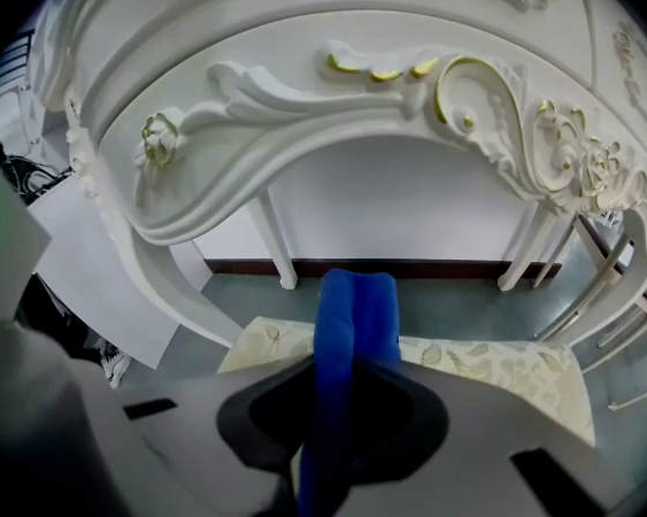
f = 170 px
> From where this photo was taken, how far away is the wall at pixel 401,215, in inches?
roughly 21.0 in
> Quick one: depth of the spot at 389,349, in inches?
roughly 3.9 in
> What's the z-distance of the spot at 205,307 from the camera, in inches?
roughly 11.1 in
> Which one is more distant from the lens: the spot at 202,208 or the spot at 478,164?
the spot at 478,164
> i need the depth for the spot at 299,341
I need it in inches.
roughly 5.0 in
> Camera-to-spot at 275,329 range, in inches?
roughly 5.6 in
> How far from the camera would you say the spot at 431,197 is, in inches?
roughly 18.6 in
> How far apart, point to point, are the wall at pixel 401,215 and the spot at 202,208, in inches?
roughly 22.1 in
